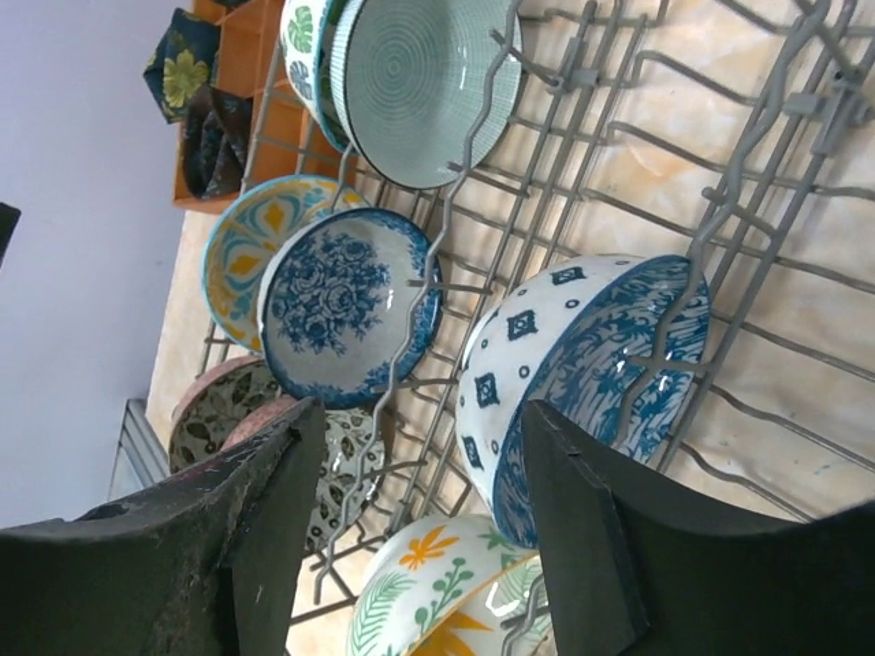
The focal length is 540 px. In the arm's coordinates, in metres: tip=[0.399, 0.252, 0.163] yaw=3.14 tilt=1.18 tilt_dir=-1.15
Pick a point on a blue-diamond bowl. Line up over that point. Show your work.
Blue-diamond bowl: pixel (540, 342)
Spot straight below the gripper: (480, 405)
Gap right in the image ≈ 0.022 m
Gap up in the image ≈ 0.018 m
Image right, in the arm's axes = (cos(yaw), sin(yaw)) = (cos(3.14), sin(3.14)) = (-1.000, 0.002)
Image up, in the arm's axes = (-sin(yaw), cos(yaw)) = (-0.002, -1.000)
Move = gap right * image right + gap up * image up = 0.022 * (-1.000, 0.002) + 0.018 * (-0.002, -1.000) = (-0.022, -0.018) m
Goal = tip + move = (0.399, 0.252) + (-0.022, -0.018) = (0.377, 0.234) m
Length of the move = sqrt((-0.022)^2 + (-0.018)^2) = 0.028 m
Lined up before the move (within 0.02 m)? 0.028 >= 0.02, so no
